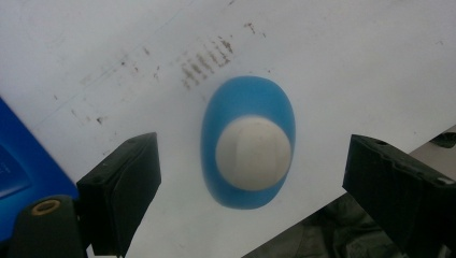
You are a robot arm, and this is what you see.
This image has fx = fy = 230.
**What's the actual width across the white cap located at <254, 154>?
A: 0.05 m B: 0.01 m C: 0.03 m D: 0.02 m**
C: 0.03 m

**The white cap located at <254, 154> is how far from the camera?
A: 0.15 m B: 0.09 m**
B: 0.09 m

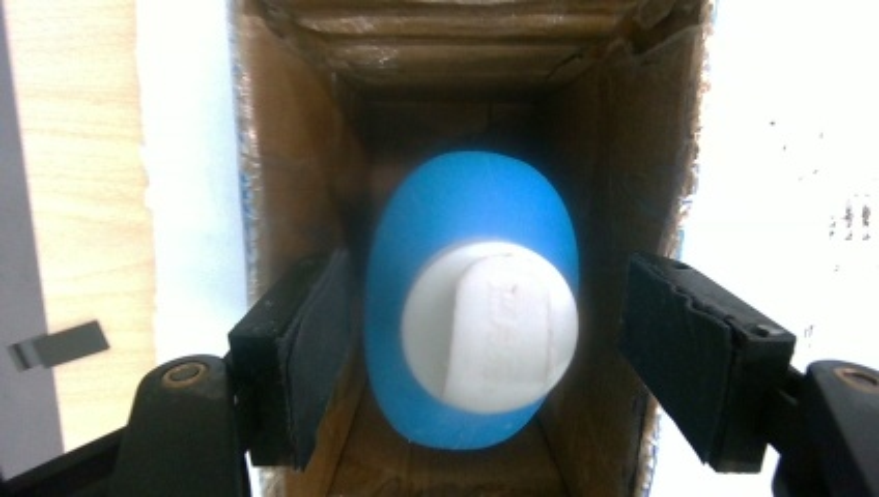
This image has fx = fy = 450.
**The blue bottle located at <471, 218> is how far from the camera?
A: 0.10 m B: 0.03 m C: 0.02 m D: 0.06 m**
A: 0.10 m

